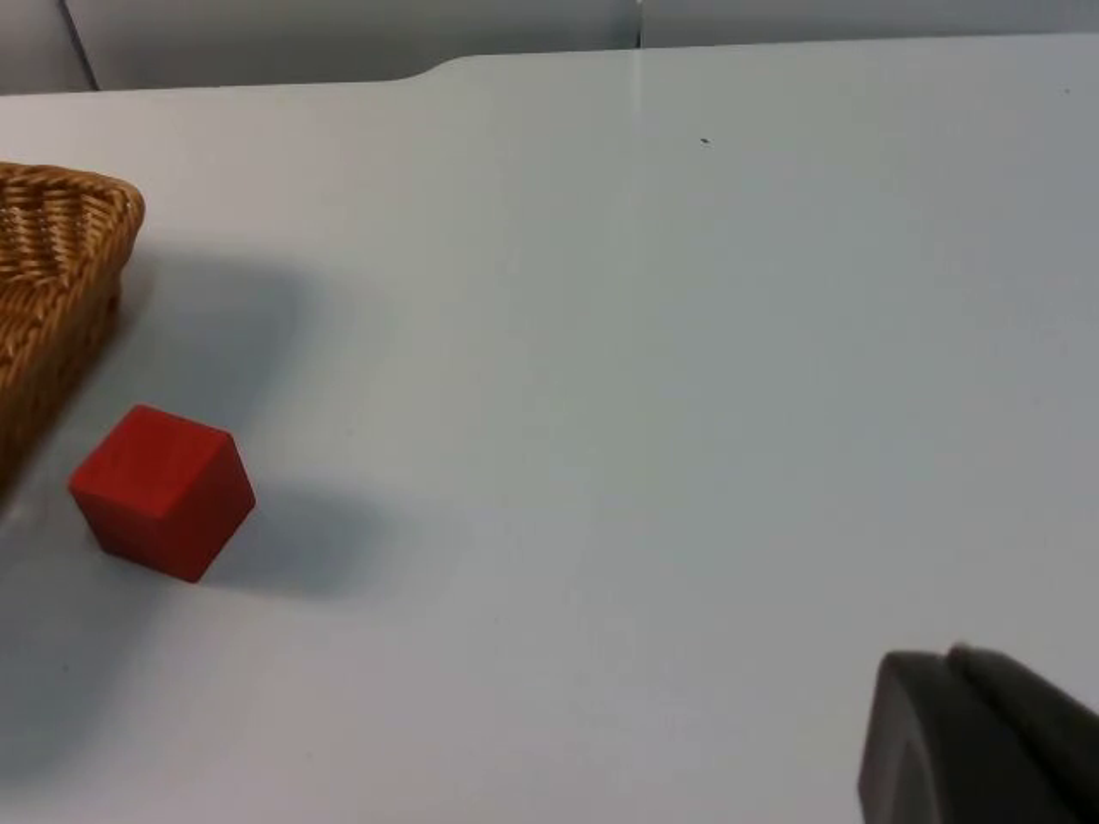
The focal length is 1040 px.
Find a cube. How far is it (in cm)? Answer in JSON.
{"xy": [163, 490], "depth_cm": 42.9}
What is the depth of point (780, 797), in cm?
38.9
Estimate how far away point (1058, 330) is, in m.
0.551
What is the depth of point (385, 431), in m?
0.519
